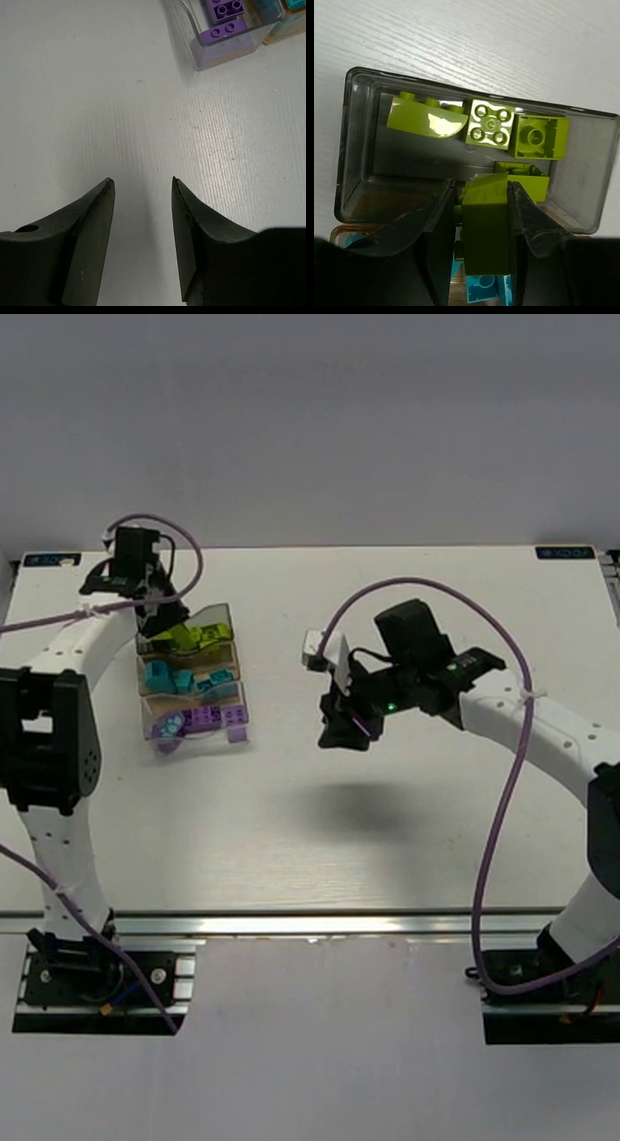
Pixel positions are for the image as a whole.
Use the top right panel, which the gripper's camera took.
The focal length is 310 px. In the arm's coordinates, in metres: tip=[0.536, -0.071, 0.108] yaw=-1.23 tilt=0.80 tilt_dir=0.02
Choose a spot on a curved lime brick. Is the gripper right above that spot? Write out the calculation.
Curved lime brick: pixel (426, 117)
Where the gripper would land: (483, 188)
Gap right in the picture ≈ -0.021 m
Gap up in the picture ≈ 0.033 m
Picture right, in the arm's axes = (cos(yaw), sin(yaw)) = (cos(-1.23), sin(-1.23)) = (0.334, -0.942)
Picture up, in the arm's axes = (-sin(yaw), cos(yaw)) = (0.942, 0.334)
Move = gap right · picture right + gap up · picture up = -0.021 · (0.334, -0.942) + 0.033 · (0.942, 0.334) = (0.024, 0.031) m
Goal = tip + move = (0.536, -0.071) + (0.024, 0.031) = (0.560, -0.040) m
Length of the move = √(0.024² + 0.031²) = 0.039 m
Lined up (within 0.02 m)? 0.039 ≥ 0.02, so no
